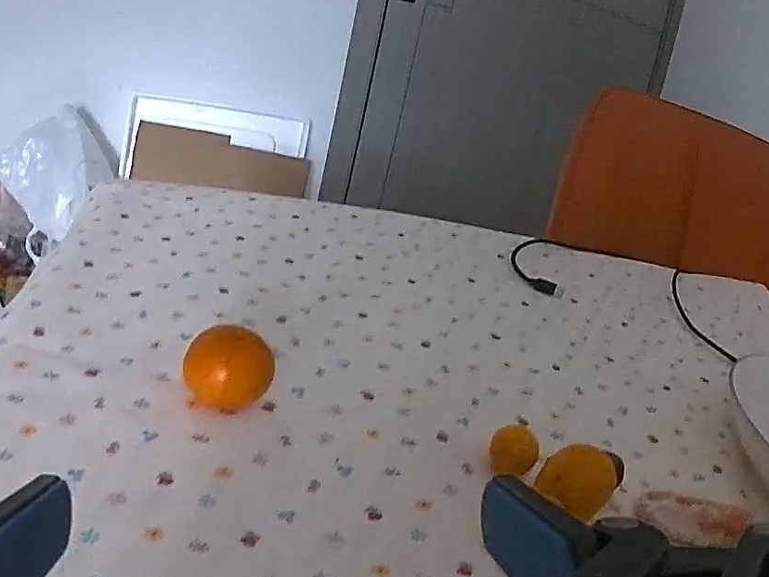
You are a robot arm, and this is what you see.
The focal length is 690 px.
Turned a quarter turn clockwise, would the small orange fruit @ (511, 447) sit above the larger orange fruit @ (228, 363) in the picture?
no
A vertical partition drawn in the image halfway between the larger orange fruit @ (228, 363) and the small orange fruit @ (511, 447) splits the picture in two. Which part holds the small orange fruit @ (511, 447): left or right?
right
